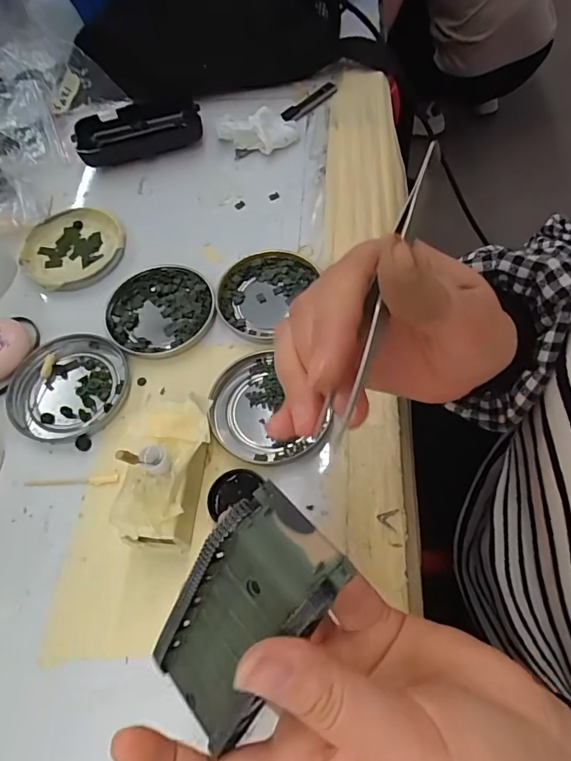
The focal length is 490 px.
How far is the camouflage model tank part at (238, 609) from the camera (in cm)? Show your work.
Endpoints: (307, 518), (183, 699)
Actual size ≈ 7.7 cm
Size in the image = sqrt((307 - 183)^2 + (699 - 518)^2) = 219 px
Distance = focal length * actual size / size in the image = 490 * 7.7 / 219 = 17.2 cm
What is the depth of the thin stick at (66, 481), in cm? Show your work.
Endpoints: (25, 485), (120, 478)
Actual size ≈ 5.9 cm
Size in the image = sqrt((120 - 25)^2 + (485 - 478)^2) = 95 px
Distance = focal length * actual size / size in the image = 490 * 5.9 / 95 = 30.4 cm
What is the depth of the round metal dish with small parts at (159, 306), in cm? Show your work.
Endpoints: (105, 313), (215, 313)
Actual size ≈ 8.1 cm
Size in the image = 215 - 105 = 110 px
Distance = focal length * actual size / size in the image = 490 * 8.1 / 110 = 36.1 cm
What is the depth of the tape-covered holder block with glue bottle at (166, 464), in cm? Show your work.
Endpoints: (172, 401), (145, 544)
Actual size ≈ 8.4 cm
Size in the image = sqrt((172 - 145)^2 + (544 - 401)^2) = 146 px
Distance = focal length * actual size / size in the image = 490 * 8.4 / 146 = 28.2 cm
